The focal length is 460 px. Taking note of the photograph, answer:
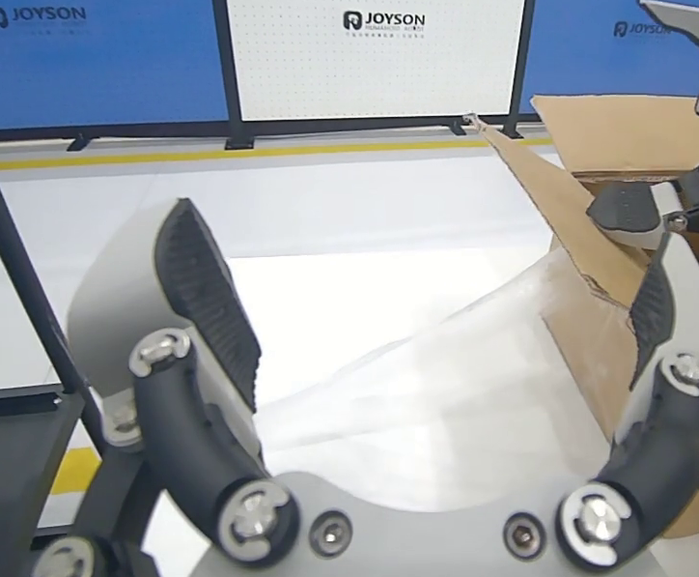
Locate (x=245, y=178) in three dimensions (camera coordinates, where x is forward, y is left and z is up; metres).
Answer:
(2.045, 0.451, 0.477)

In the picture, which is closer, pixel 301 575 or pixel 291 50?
pixel 301 575

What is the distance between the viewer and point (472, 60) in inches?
85.79

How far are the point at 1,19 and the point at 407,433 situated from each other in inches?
94.15

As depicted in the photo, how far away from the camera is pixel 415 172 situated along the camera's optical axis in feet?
6.829

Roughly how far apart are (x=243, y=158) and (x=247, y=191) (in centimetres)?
32.9

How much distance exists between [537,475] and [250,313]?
11.98 inches

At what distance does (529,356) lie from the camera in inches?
17.02

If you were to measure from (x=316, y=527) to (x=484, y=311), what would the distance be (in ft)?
1.433

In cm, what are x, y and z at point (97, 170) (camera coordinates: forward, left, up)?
(209.3, 108.8, 50.8)

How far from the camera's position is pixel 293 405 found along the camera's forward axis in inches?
16.21

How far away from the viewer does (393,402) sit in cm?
40.6

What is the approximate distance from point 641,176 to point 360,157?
1.917 metres

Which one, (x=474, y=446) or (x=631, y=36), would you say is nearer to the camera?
(x=474, y=446)

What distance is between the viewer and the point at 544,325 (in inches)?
18.11

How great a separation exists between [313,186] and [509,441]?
68.19 inches

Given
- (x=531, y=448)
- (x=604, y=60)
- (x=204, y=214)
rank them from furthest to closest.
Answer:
(x=604, y=60), (x=204, y=214), (x=531, y=448)

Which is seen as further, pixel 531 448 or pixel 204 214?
pixel 204 214

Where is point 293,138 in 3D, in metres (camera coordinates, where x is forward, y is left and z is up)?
(2.368, 0.291, 0.769)

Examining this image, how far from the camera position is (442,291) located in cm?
50.6

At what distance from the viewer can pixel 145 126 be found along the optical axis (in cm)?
222.4

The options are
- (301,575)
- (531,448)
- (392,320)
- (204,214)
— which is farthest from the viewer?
(204,214)

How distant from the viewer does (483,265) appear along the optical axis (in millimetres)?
538
